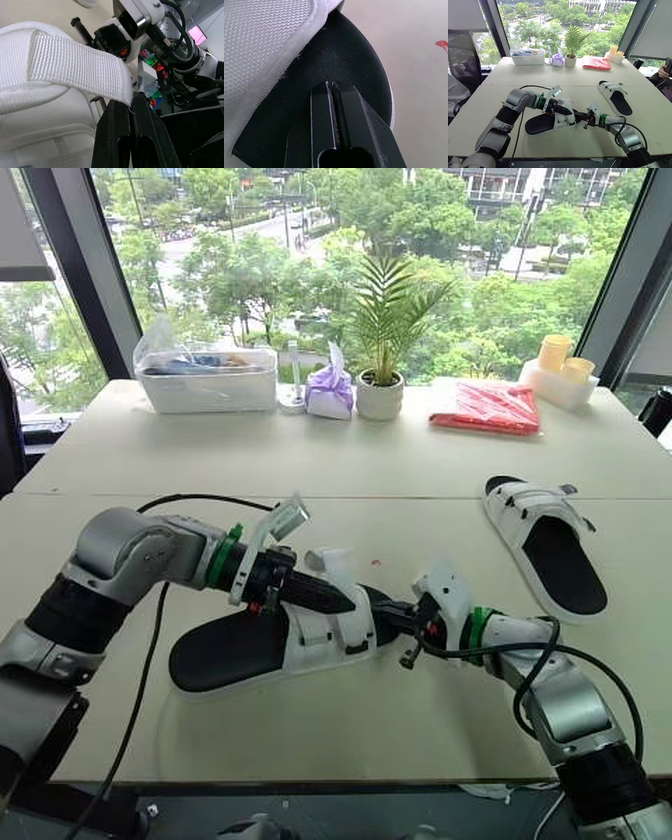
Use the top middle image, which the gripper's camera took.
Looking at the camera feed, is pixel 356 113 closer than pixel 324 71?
Yes

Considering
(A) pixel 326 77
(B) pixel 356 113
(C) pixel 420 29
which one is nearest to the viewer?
(B) pixel 356 113

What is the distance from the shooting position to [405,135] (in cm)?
10.3

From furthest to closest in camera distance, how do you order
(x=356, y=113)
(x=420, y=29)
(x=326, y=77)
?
(x=420, y=29)
(x=326, y=77)
(x=356, y=113)

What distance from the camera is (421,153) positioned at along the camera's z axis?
3.89 inches

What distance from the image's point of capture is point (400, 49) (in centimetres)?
13.2

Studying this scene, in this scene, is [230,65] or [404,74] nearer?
[230,65]

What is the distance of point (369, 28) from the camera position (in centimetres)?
14.1

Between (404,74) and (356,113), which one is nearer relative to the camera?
(356,113)

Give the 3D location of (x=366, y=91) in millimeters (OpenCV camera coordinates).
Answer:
(13, 3, 103)

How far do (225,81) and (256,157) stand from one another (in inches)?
1.13

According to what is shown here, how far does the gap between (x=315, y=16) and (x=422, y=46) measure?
0.073m

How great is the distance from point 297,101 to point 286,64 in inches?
0.69

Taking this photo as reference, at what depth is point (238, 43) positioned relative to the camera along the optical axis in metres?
0.076

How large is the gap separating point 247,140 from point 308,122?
26 millimetres

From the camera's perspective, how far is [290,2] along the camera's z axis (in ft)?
0.281

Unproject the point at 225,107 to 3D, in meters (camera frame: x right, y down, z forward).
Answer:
(-0.036, 0.008, 0.073)

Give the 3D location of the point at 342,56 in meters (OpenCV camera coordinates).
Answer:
(0.003, -0.012, 0.101)

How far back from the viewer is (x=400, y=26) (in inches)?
5.57

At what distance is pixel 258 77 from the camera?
74mm

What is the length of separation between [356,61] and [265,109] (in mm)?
44

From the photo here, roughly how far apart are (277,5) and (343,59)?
35 millimetres

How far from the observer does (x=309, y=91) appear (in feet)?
0.298
